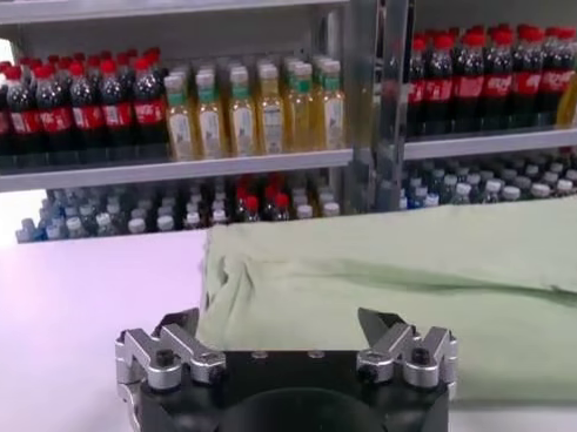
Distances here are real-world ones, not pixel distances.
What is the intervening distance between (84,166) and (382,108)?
0.708 meters

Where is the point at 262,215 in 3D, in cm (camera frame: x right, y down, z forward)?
(-7.1, -0.1, 104.4)

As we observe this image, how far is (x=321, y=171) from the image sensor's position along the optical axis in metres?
1.199

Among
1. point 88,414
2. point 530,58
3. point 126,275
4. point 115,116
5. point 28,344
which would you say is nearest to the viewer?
point 88,414

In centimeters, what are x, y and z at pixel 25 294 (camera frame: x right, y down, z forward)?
(-23.2, 6.9, 32.1)

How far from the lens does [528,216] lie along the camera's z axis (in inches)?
17.22

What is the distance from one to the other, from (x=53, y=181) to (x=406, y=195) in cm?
93.8

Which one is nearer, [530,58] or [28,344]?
[28,344]

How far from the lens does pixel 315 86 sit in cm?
95.2

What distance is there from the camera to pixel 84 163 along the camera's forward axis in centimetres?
91.2

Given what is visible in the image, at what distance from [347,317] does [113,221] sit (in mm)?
858

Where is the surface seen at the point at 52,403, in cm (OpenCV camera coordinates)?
(-14.4, 11.5, 22.2)

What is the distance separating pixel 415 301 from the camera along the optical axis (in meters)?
0.311

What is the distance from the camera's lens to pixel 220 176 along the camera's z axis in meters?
1.179

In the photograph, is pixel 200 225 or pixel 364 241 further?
pixel 200 225

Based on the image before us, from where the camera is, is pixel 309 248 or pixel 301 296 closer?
pixel 301 296

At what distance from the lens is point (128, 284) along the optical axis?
332mm

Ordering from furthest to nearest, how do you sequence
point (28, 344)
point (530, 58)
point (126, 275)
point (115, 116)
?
point (530, 58) > point (115, 116) > point (126, 275) > point (28, 344)

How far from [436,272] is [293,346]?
0.468 feet

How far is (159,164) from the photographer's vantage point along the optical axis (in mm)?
910

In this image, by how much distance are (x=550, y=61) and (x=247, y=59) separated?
75.1cm

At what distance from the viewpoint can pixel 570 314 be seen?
0.297 m

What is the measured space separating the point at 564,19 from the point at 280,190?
41.70 inches
